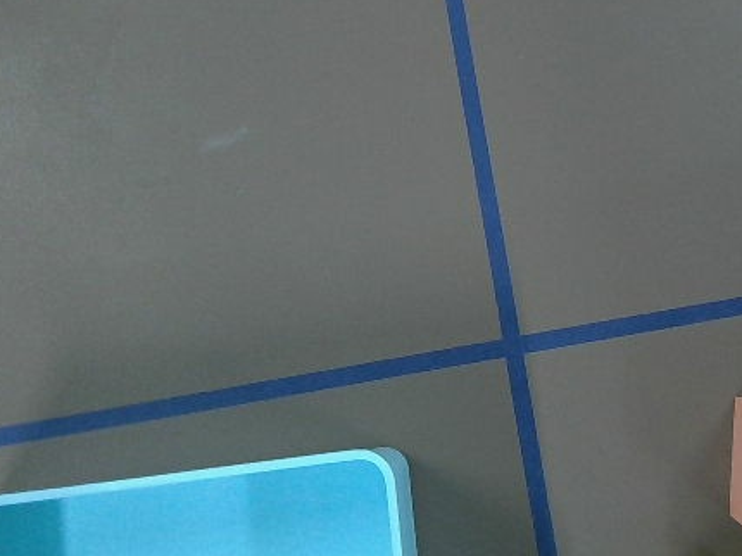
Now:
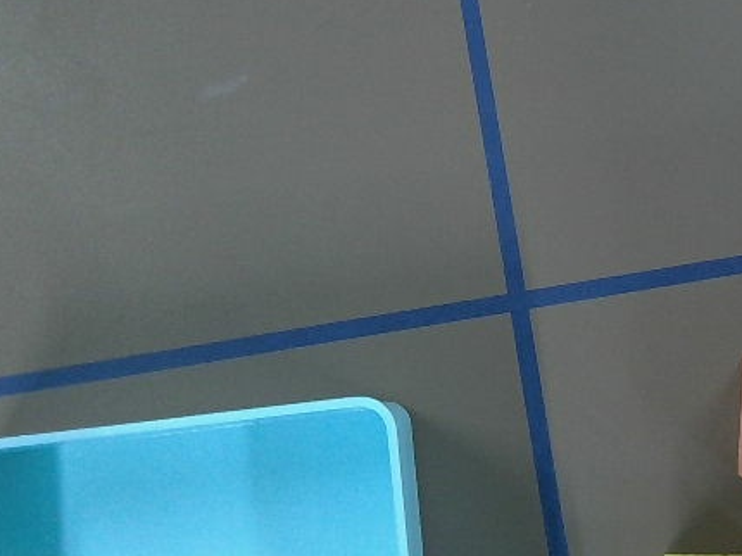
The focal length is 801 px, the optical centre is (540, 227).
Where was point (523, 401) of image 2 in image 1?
[518, 445]
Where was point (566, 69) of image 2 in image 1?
[558, 119]
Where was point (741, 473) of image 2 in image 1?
[732, 515]
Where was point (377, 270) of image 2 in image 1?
[374, 317]
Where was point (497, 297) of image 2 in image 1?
[493, 343]
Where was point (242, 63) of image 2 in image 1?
[241, 115]
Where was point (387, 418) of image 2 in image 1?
[385, 470]
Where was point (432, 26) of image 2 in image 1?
[426, 78]
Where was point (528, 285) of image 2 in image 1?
[523, 330]
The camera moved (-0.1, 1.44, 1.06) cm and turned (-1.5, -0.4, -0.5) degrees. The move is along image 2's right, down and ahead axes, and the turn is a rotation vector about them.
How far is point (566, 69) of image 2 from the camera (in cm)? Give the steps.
Match in image 1: (558, 119)
Lens distortion: small
Without the rotation = (558, 119) rotated by (1.5, 0.4, 0.5) degrees = (565, 98)
Shift in y = 98 - 69 = 29 px
Pixels from centre = 98 - 227 = -129 px
Depth = (focal length * move down - pixels from centre * move ahead) / shift = (801 * 1.44 - (-129) * 1.06) / 29 = (1153.44 - (-136.74)) / 29 = 1290.18 / 29 = 44.5 cm
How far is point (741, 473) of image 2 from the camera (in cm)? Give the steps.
Match in image 1: (732, 515)
Lens distortion: small
Without the rotation = (732, 515) rotated by (1.5, 0.4, 0.5) degrees = (734, 494)
Shift in y = 494 - 473 = 21 px
Pixels from centre = 494 - 227 = 267 px
Depth = (focal length * move down - pixels from centre * move ahead) / shift = (801 * 1.44 - 267 * 1.06) / 21 = (1153.44 - 283.02) / 21 = 870.42 / 21 = 41.4 cm
